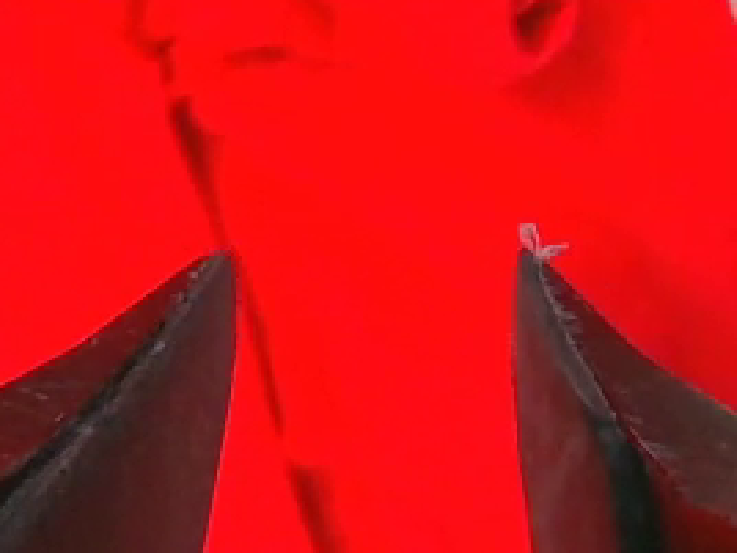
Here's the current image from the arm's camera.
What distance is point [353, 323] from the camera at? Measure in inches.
about 8.7 inches
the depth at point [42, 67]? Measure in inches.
about 8.4 inches
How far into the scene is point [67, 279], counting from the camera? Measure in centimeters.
about 22.9 centimeters
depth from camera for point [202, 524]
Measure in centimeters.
about 13.5 centimeters
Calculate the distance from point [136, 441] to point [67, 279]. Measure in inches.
about 5.3 inches
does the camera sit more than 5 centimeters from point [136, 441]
yes
